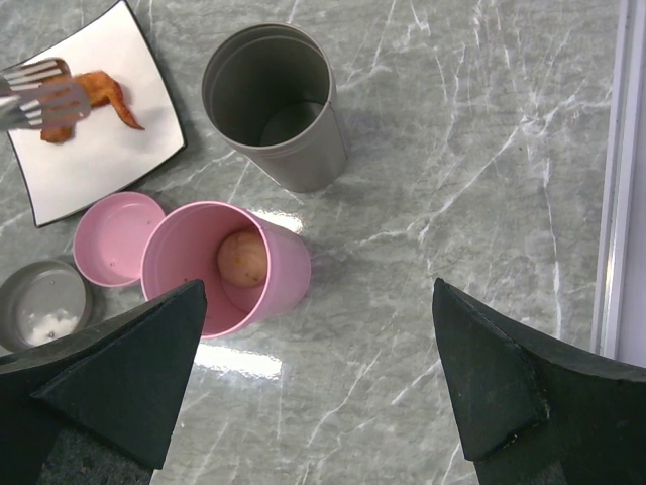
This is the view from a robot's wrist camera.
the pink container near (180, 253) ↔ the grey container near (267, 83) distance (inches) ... 7.2
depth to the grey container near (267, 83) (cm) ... 38.8
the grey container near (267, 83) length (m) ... 0.157
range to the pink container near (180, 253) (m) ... 0.352
